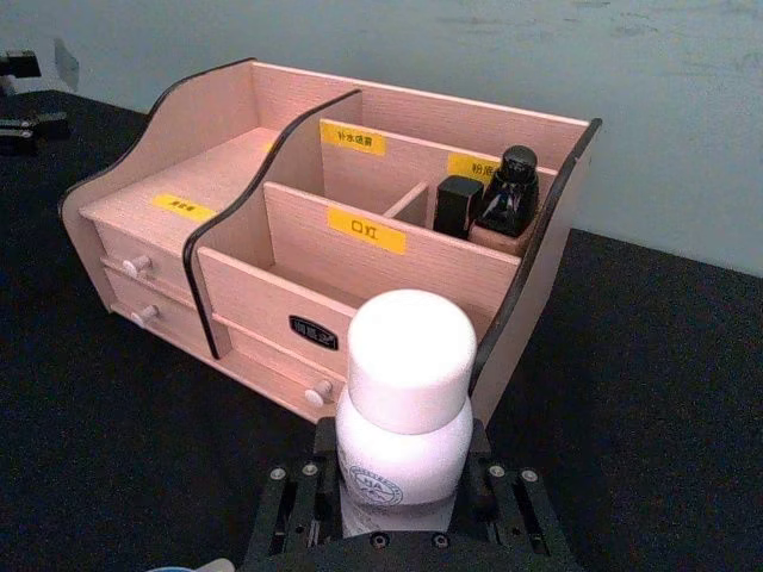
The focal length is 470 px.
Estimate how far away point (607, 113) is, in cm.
38.0
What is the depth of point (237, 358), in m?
0.302
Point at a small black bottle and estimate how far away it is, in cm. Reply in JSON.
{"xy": [509, 203], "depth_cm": 23.0}
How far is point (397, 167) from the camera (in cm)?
29.7
